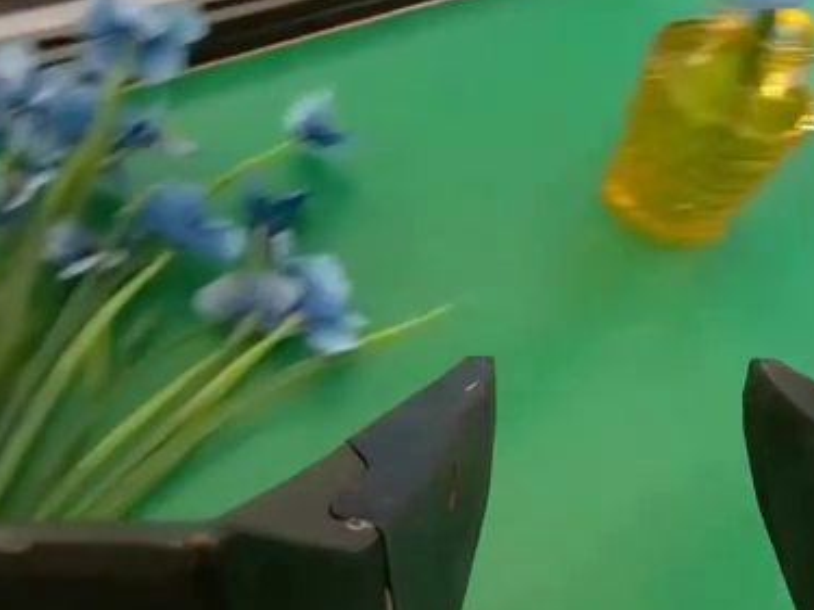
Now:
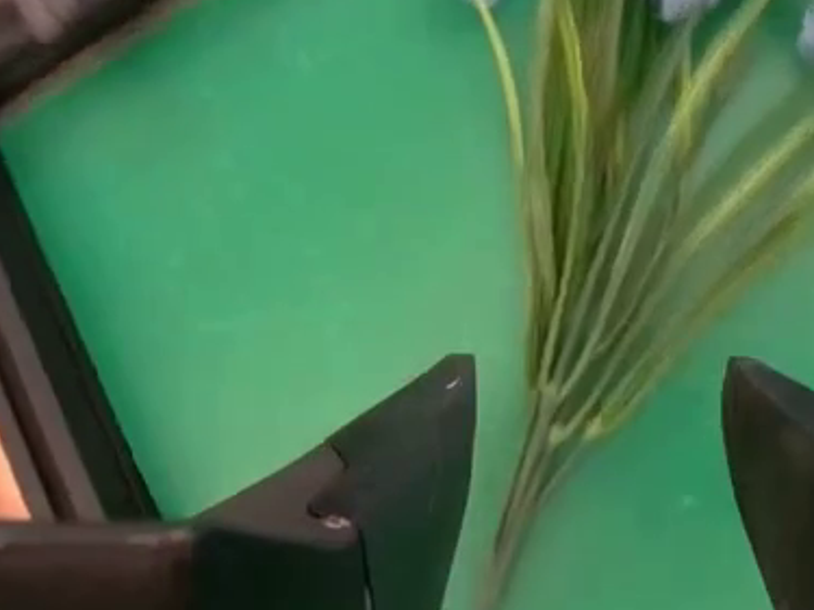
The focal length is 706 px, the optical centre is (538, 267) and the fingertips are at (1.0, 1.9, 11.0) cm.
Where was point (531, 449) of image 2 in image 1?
out of view
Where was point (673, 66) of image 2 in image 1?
[74, 315]
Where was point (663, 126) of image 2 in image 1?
[57, 360]
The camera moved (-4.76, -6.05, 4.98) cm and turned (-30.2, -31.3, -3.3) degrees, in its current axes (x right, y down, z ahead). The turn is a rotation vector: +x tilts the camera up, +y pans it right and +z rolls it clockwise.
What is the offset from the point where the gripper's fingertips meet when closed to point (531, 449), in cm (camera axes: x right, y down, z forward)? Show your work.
Same point in image 1: out of view, so can't triangulate
Estimated depth ~ 17.8 cm
Right of the camera = (x - centre x) * depth / focal length = (531 - 538) * 17.8 / 706 = -0.2 cm
Down from the camera = (y - centre y) * depth / focal length = (449 - 267) * 17.8 / 706 = 4.6 cm
From the fingertips = (right, down, depth) - fingertips = (-0.2, 4.6, 17.8) - (1.0, 1.9, 11.0) = (-1.2, 2.7, 6.8) cm
Between the fingers? no
